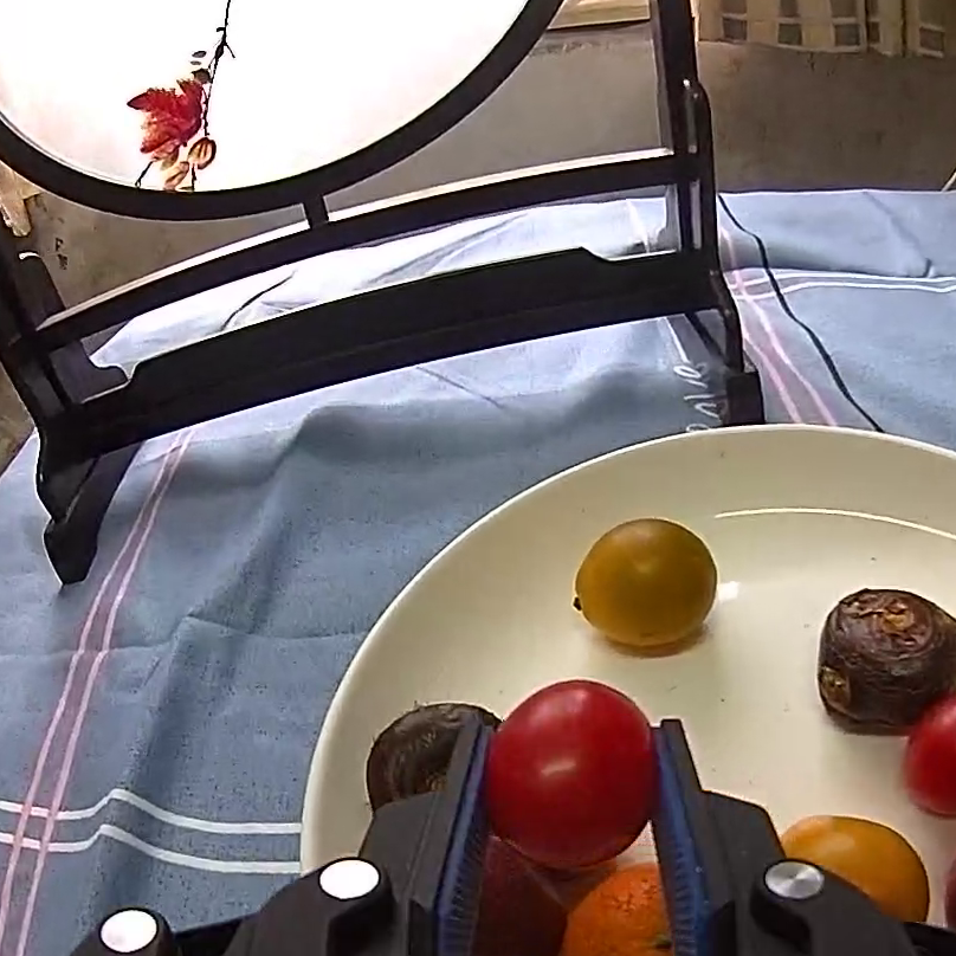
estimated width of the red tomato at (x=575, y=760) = 2.6 centimetres
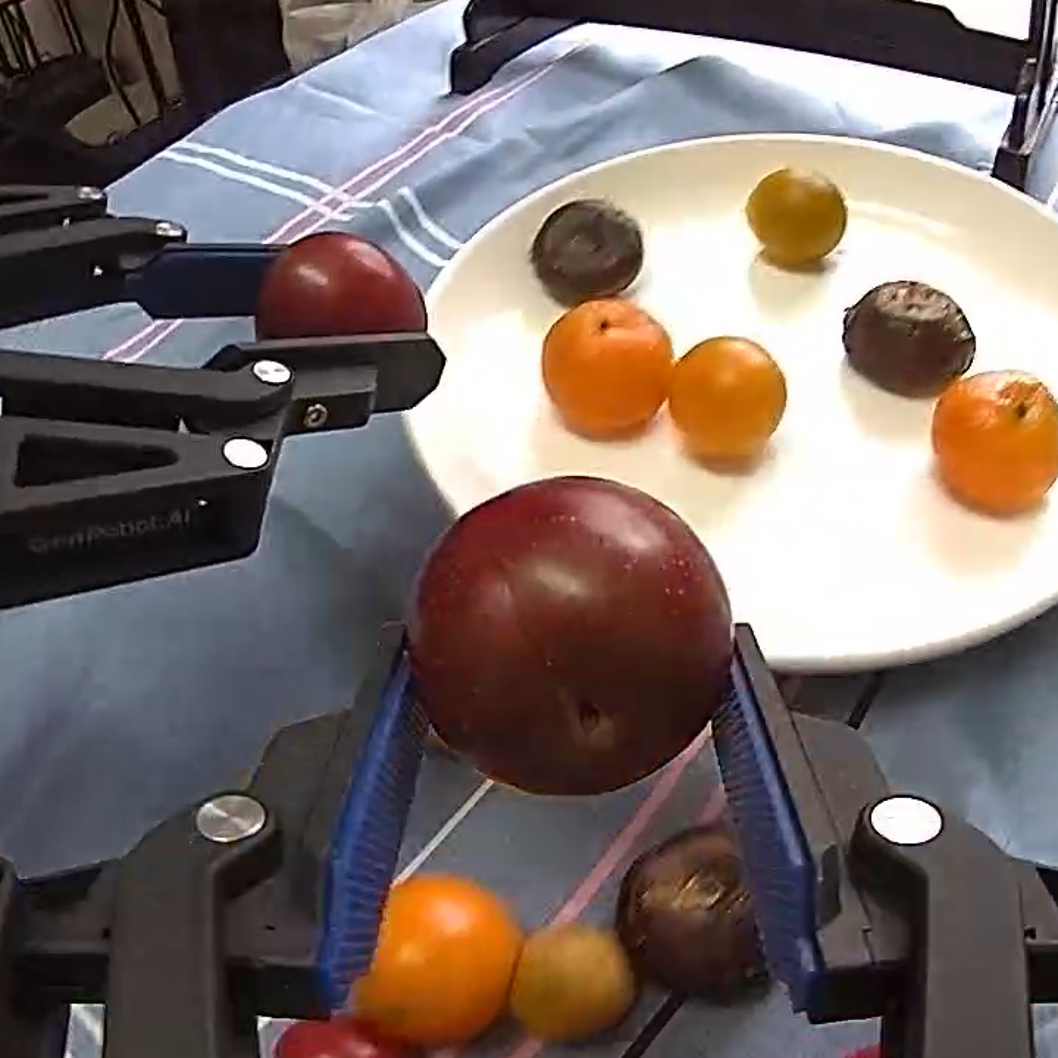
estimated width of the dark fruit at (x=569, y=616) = 3.9 centimetres
